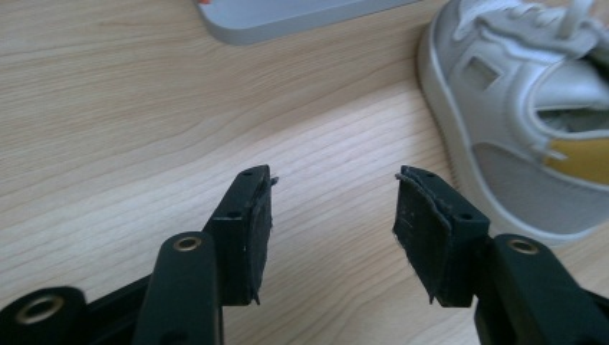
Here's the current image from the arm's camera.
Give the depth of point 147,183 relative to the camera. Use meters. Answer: 0.153 metres.
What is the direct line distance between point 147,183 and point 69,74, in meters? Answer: 0.088 metres.
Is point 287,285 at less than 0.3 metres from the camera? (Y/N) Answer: Y.
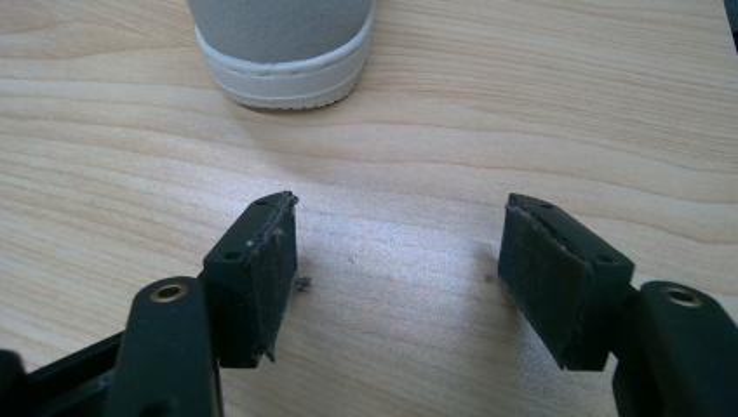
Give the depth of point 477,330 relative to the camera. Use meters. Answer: 0.098 metres.
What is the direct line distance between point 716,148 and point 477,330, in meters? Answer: 0.109 metres.
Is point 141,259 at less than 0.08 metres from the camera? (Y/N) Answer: N.
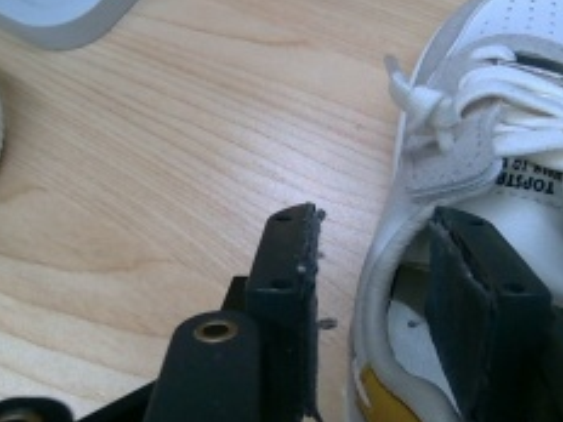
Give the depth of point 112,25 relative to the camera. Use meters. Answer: 0.214 metres.
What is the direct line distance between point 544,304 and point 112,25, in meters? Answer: 0.196 metres.
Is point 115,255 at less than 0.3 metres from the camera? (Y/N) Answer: Y.
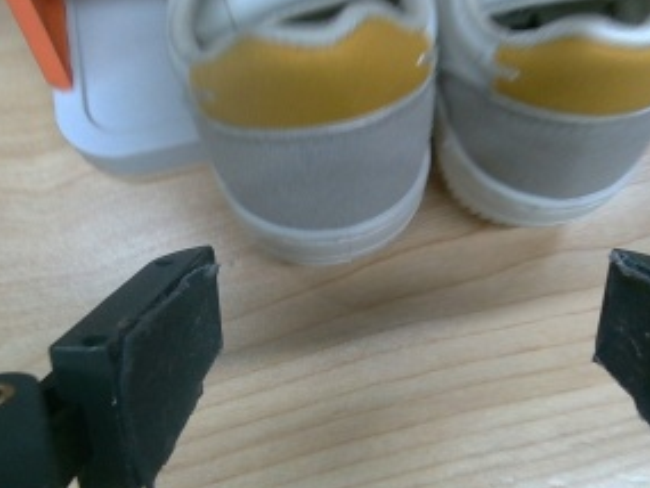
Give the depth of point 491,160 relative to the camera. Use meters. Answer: 0.127 metres.
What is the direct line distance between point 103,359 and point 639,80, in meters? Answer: 0.109 metres.
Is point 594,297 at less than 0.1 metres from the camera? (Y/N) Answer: N.
